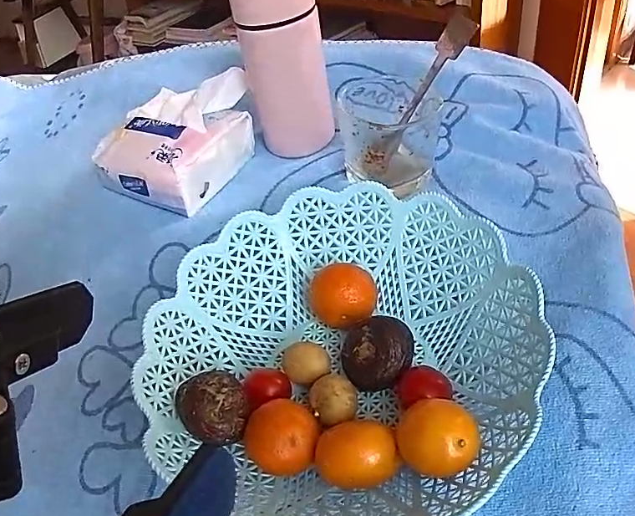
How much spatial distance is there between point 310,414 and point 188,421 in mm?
64

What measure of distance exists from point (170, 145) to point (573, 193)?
314mm

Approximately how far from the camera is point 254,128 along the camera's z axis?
0.468 metres

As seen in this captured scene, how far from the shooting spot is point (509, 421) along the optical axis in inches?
8.54

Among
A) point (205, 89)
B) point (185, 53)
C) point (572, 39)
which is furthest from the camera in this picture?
point (572, 39)

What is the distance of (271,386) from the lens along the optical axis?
10.66 inches

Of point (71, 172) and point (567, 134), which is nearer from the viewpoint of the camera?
point (567, 134)

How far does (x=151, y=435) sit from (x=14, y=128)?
546mm

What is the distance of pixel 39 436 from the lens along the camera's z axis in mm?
299

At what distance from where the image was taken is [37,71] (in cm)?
269.3

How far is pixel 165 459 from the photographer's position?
228 millimetres

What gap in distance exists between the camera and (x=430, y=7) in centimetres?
113.8

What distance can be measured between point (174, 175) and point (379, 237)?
17.2cm

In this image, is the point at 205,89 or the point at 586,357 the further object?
the point at 205,89

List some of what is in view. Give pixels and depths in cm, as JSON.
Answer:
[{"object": "pink flask", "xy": [280, 58], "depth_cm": 37.5}, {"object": "tissue pack", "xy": [175, 150], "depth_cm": 39.2}, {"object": "spoon", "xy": [391, 141], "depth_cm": 33.9}, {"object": "light green lattice fruit basket", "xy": [443, 242], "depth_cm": 29.7}]

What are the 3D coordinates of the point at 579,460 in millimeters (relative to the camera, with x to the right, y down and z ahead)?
(120, 95, 205)

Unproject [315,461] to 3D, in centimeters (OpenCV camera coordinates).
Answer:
(-0.4, 9.7, 23.6)

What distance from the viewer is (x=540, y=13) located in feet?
3.736
